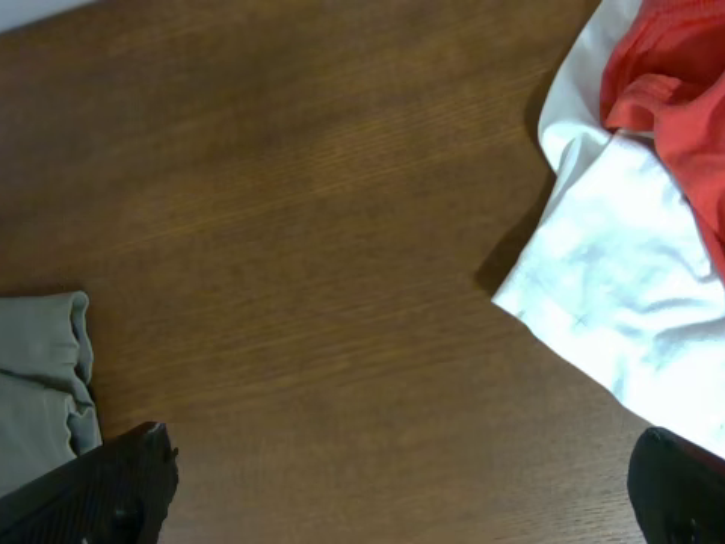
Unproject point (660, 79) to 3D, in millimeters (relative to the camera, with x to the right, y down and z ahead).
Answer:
(134, -87, 209)

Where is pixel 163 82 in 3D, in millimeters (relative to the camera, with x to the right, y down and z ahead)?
(-114, -110, 292)

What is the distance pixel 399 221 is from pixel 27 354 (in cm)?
23.3

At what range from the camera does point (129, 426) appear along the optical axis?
0.956 feet

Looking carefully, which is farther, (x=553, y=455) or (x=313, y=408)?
(x=313, y=408)

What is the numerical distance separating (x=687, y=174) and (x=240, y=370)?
0.802 ft

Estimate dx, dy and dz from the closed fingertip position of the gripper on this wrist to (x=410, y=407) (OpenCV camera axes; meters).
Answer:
(0.018, 0.036, 0.162)

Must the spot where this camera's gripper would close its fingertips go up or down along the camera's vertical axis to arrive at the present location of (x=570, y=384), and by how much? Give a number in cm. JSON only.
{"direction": "down", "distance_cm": 2.2}

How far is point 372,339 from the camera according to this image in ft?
0.858

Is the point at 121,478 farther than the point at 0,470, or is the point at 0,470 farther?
the point at 0,470

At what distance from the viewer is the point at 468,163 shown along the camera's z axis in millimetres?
253

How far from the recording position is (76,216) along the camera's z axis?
11.92 inches

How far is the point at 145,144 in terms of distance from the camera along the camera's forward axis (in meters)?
0.294

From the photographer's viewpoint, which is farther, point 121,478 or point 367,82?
point 367,82

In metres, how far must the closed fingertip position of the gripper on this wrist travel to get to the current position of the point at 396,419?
0.169

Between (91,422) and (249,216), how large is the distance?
5.96 inches

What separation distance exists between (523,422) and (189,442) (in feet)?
0.603

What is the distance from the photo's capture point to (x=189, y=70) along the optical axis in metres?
0.289

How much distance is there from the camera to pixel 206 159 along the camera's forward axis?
0.285 m

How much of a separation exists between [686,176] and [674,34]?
70 mm

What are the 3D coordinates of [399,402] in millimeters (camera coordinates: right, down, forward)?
(20, 69, 257)

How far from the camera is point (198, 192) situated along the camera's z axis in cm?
28.6

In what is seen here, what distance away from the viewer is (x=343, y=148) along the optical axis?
26.8 cm

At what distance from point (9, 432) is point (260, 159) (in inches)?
8.74

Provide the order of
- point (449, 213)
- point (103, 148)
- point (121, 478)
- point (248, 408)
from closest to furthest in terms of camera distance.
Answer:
point (121, 478), point (449, 213), point (248, 408), point (103, 148)

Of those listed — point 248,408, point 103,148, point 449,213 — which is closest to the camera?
point 449,213

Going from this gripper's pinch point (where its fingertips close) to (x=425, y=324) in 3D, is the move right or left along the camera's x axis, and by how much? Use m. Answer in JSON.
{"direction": "right", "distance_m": 0.026}
